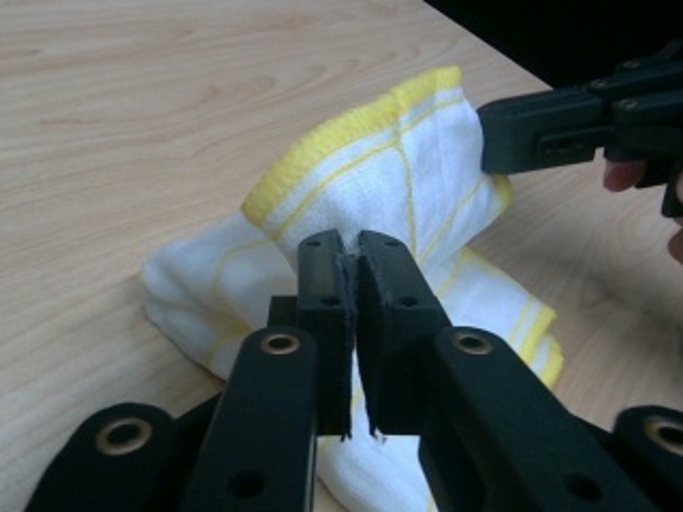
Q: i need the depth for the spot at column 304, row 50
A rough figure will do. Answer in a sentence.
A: From the lens, the spot at column 304, row 50 is about 33 centimetres away.
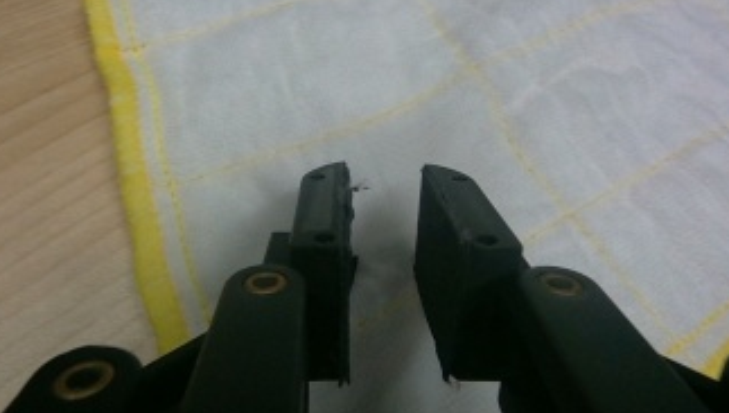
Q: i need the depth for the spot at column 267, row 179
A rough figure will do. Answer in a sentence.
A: From the lens, the spot at column 267, row 179 is about 12 centimetres away.
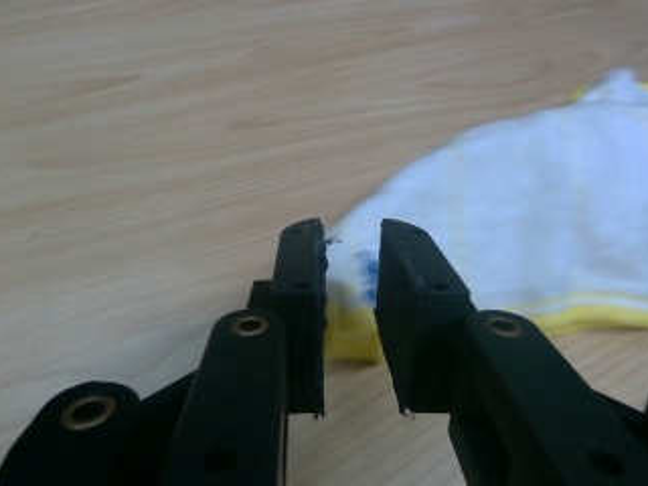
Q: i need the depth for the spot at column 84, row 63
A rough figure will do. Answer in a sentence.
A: From the lens, the spot at column 84, row 63 is about 23 centimetres away.
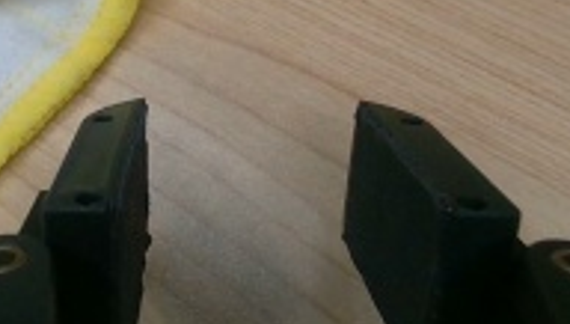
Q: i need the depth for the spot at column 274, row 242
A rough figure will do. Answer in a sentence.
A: From the lens, the spot at column 274, row 242 is about 12 centimetres away.
